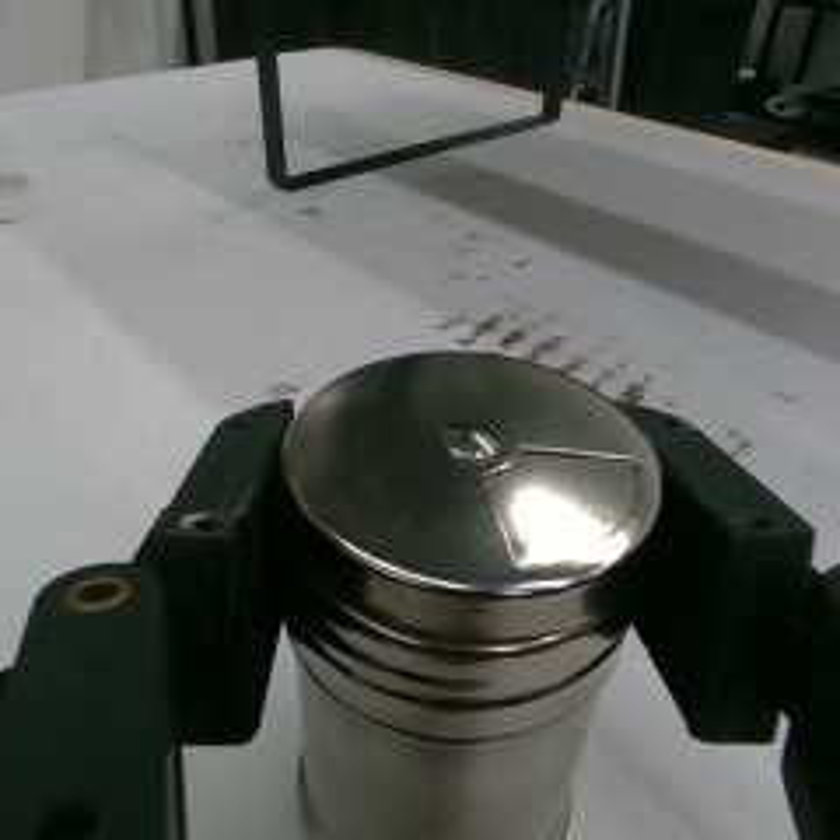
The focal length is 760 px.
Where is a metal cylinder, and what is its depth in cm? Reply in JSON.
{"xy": [474, 474], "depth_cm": 7.7}
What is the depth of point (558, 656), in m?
0.070
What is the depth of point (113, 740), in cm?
5.1
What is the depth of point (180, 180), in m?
0.377
